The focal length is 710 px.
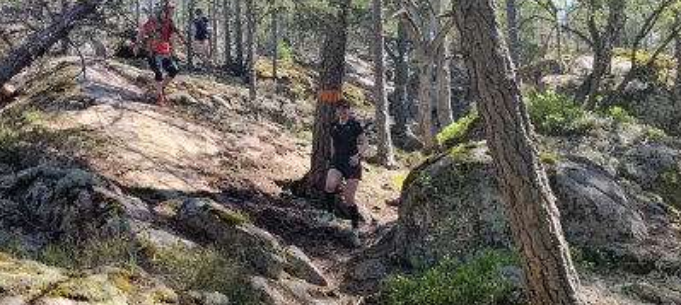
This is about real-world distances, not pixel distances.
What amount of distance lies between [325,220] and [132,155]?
9.56 ft

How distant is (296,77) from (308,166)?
25.9 metres

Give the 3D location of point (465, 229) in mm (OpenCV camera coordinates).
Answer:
(1406, 873, 8181)

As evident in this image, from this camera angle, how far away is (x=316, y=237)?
9.55 metres

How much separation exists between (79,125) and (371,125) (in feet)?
43.6

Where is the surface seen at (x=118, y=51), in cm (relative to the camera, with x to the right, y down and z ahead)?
(-672, -304, 2089)

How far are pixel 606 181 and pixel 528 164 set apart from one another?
16.9 ft

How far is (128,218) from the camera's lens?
7.08 meters

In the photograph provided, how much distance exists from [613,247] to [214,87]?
1273cm

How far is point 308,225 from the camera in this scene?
32.3 feet

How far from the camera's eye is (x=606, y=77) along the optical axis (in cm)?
1704

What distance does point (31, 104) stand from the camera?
11930 mm

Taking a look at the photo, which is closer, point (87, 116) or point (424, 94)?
point (87, 116)

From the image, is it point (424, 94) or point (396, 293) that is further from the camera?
point (424, 94)

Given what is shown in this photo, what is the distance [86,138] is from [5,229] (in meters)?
3.33

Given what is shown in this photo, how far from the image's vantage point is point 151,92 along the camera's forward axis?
45.3 feet

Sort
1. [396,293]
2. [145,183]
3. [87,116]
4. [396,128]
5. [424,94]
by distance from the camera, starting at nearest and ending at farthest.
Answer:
1. [396,293]
2. [145,183]
3. [87,116]
4. [424,94]
5. [396,128]

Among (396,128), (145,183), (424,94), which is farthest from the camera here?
(396,128)

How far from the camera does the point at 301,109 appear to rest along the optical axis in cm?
2839

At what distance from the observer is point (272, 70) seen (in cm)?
3822

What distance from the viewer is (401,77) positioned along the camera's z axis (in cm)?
2905

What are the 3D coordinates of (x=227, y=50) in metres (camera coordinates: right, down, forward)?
(-6.56, -5.94, 40.50)

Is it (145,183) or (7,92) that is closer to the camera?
(145,183)
